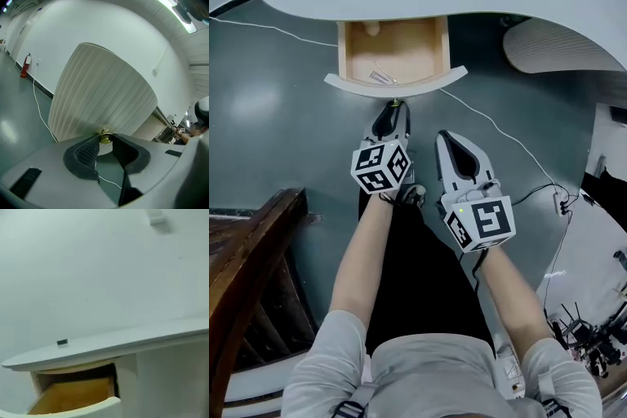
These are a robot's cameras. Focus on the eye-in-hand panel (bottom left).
Prompt: Depth to the spot at <25, 230>, please.
A. 212.6cm
B. 100.0cm
Response: B

Prompt: Which object, the spot at <40, 316> or the spot at <161, 337>, has more distance to the camera?
A. the spot at <40, 316>
B. the spot at <161, 337>
Response: A

Prompt: Tell me the distance from the camera to the spot at <22, 289>.
A. 306.8cm
B. 173.4cm
C. 98.0cm
D. 542.9cm
Response: C

Prompt: What distance separates the spot at <20, 300> from the camera?
A. 154.8cm
B. 245.4cm
C. 61.6cm
D. 97.7cm
Response: D

